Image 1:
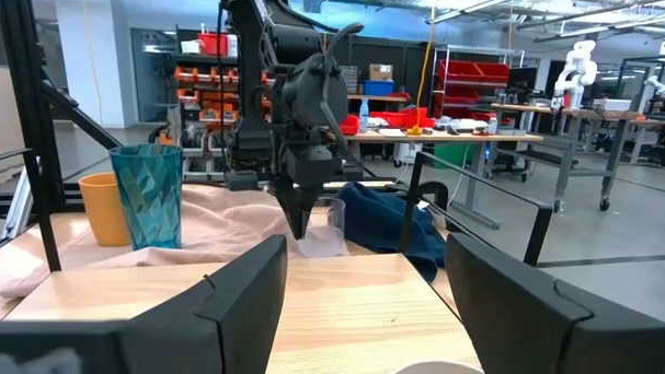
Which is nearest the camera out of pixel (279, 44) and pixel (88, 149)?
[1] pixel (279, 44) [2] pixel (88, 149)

[1]

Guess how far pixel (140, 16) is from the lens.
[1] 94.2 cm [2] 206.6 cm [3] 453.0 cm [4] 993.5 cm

[3]

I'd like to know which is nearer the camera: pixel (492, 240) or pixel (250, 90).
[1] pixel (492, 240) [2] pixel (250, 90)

[2]

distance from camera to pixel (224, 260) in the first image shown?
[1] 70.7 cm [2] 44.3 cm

[2]

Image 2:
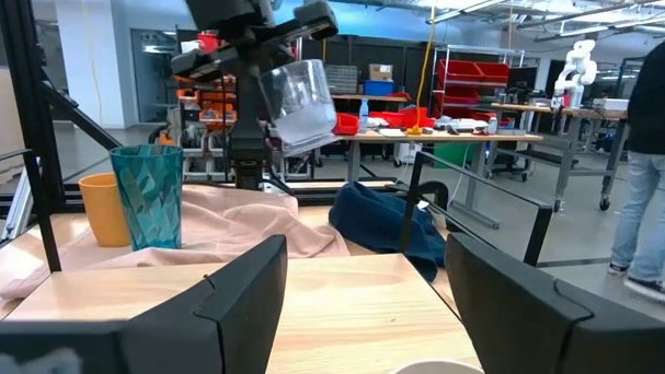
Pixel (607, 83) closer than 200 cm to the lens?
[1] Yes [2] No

[2]

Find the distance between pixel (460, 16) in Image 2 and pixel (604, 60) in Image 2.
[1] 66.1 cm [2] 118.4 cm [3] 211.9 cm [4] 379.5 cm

[3]

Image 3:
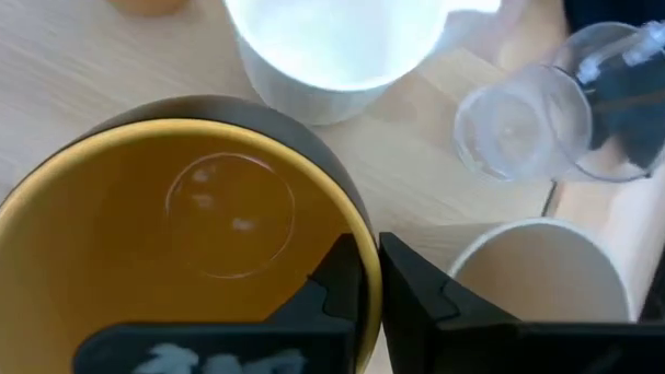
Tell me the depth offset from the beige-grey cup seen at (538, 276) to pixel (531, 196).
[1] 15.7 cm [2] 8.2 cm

[2]

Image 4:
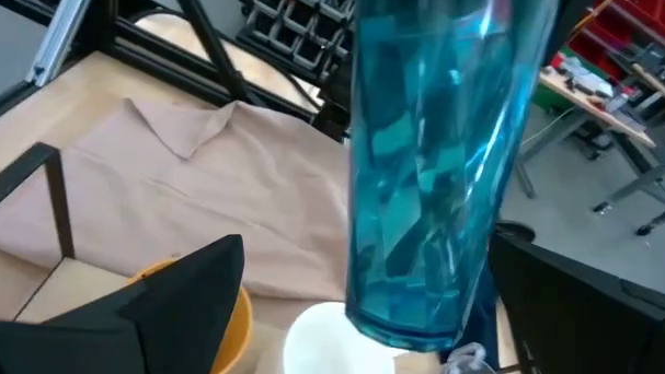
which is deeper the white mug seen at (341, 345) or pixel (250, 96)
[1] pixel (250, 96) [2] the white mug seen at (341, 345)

[1]

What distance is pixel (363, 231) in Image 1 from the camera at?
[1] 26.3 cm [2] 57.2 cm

[2]

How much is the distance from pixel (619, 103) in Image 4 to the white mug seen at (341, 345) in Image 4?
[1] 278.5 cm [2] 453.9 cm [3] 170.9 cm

[1]

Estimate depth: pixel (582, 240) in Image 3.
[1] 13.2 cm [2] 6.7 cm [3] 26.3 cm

[1]

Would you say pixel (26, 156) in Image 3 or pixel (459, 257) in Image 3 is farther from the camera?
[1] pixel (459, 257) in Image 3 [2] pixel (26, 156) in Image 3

[2]

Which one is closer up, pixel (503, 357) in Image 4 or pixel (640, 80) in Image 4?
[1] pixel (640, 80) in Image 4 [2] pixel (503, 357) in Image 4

[2]

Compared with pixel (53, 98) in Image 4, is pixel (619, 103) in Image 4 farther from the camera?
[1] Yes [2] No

[1]

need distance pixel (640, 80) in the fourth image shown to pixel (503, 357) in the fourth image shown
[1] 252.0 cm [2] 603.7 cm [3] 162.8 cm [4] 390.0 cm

[4]

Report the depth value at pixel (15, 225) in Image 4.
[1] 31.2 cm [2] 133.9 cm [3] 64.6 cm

[1]

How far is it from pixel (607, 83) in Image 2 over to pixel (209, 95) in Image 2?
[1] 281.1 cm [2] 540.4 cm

[2]

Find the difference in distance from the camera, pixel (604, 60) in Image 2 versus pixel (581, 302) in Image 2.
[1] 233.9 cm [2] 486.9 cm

[2]

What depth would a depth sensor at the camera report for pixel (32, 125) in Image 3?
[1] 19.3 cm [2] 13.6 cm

[1]

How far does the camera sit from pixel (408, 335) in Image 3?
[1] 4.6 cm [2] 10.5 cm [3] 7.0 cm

[3]

